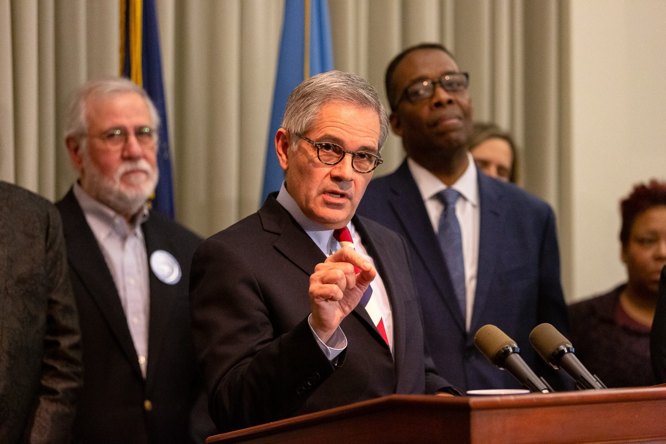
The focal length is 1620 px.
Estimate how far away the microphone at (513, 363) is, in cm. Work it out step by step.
Edges: (483, 326), (548, 393)
Real size across the view ≈ 20.6 cm
Apparent size = √((548 − 483)² + (393 − 326)²) = 93 px
Distance = focal length × real size / apparent size = 1620 × 20.6 / 93 = 358.8 cm
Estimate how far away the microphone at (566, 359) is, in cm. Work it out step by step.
Edges: (536, 325), (600, 389)
Real size across the view ≈ 20.3 cm
Apparent size = √((600 − 536)² + (389 − 325)²) = 91 px
Distance = focal length × real size / apparent size = 1620 × 20.3 / 91 = 361.4 cm
